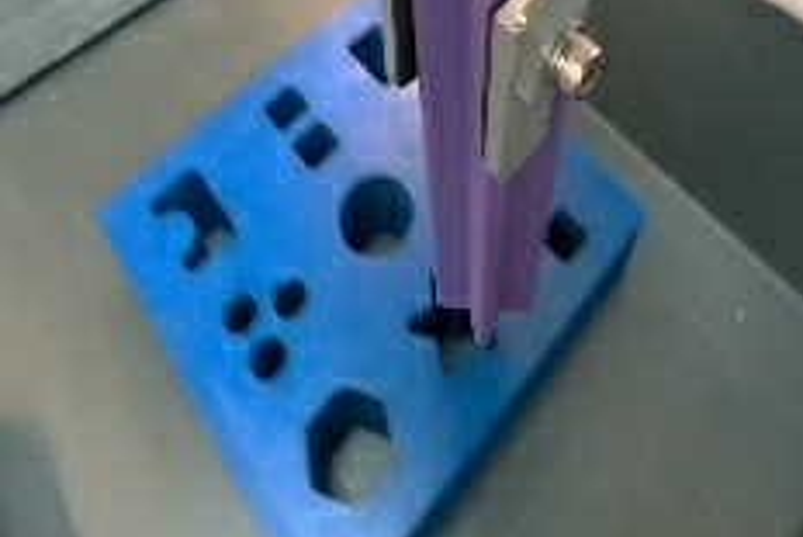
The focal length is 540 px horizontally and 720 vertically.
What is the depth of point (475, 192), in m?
0.170
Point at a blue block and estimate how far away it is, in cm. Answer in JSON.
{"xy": [278, 254], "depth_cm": 29.7}
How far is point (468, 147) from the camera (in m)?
0.164
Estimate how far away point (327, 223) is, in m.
0.306
